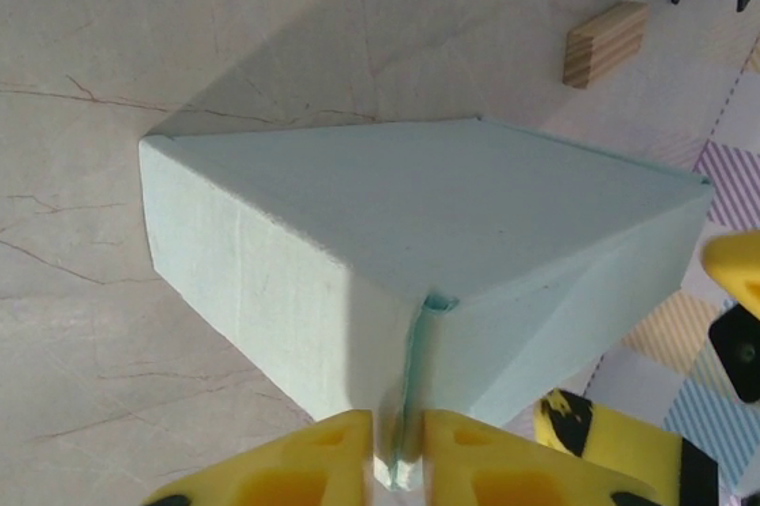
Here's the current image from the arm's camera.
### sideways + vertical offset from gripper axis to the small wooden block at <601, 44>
Right by 0.107 metres and up by 0.042 metres.

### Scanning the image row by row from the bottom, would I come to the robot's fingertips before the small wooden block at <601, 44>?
Yes.

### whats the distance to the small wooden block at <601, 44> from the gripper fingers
Roughly 0.249 metres.

